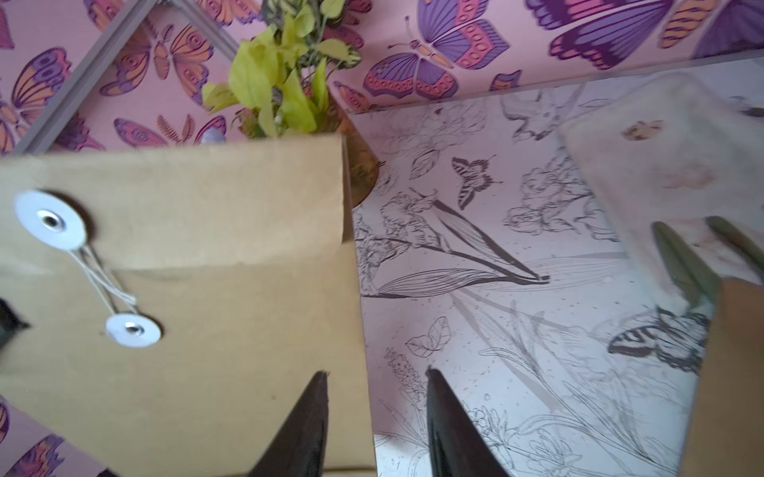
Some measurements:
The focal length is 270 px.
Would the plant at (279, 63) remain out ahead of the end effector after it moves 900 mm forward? no
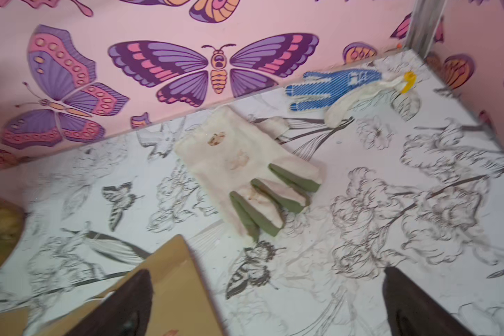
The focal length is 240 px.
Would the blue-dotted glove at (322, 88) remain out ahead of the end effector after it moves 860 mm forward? no
